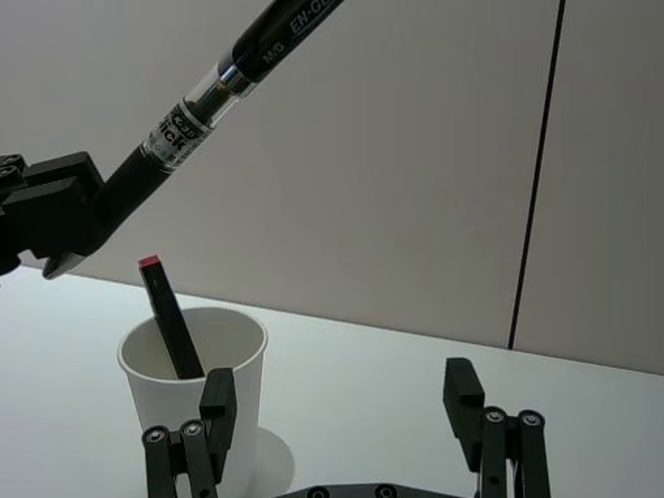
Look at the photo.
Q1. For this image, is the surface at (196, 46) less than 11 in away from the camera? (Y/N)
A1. N

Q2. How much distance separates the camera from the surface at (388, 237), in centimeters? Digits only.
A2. 52.4

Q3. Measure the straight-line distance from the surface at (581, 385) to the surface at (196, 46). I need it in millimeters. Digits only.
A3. 491

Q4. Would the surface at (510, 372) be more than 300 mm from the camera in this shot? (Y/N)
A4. Y

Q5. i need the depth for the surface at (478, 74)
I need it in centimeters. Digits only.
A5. 43.9

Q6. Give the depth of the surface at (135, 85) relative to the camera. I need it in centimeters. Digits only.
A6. 53.6

